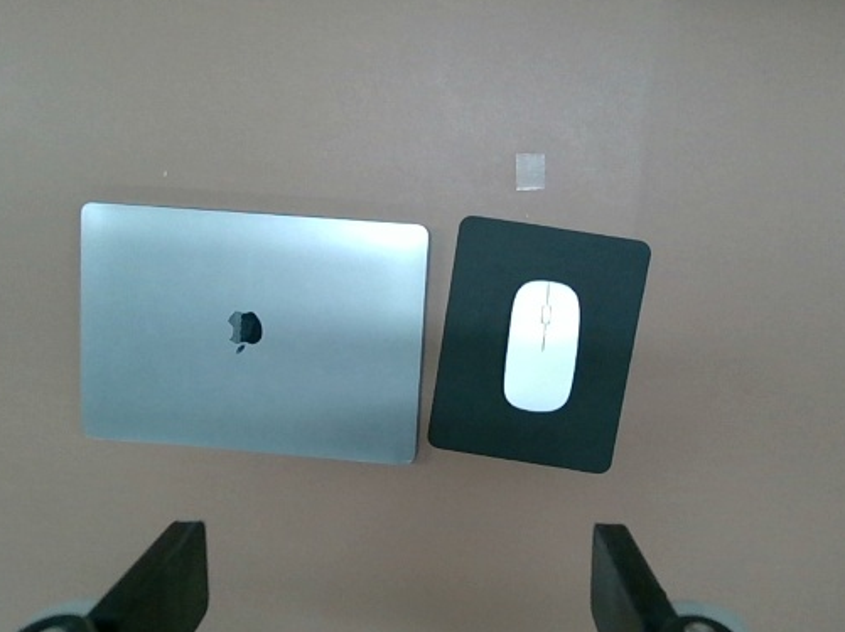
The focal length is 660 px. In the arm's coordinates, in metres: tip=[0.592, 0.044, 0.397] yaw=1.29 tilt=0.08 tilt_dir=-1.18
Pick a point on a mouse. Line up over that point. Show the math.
Mouse: at (542, 348)
Where the gripper would land: (461, 299)
Error right in the picture ≈ 0.069 m
Error up in the picture ≈ -0.042 m
Picture right, in the arm's axes = (cos(yaw), sin(yaw)) = (cos(1.29), sin(1.29)) = (0.277, 0.961)
Picture up, in the arm's axes = (-sin(yaw), cos(yaw)) = (-0.961, 0.277)
Move = error right × picture right + error up × picture up = 0.069 × (0.277, 0.961) + (-0.042) × (-0.961, 0.277) = (0.059, 0.055) m
Target = tip + move = (0.592, 0.044) + (0.059, 0.055) = (0.651, 0.099) m
Length of the move = √(0.059² + 0.055²) = 0.081 m
Lined up before the move (within 0.02 m)? 0.081 ≥ 0.02, so no
